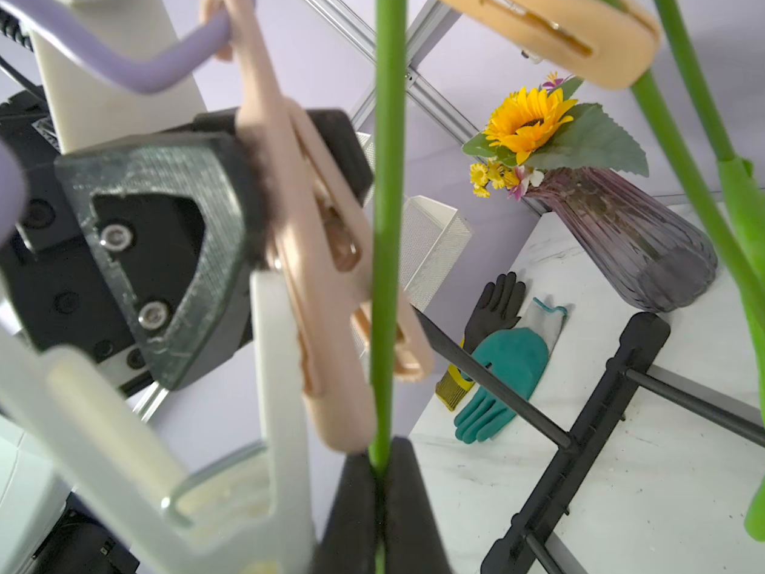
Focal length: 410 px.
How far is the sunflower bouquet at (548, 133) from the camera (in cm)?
33.7
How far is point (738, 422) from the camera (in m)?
0.324
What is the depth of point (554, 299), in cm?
61.1
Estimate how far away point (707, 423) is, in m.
0.351
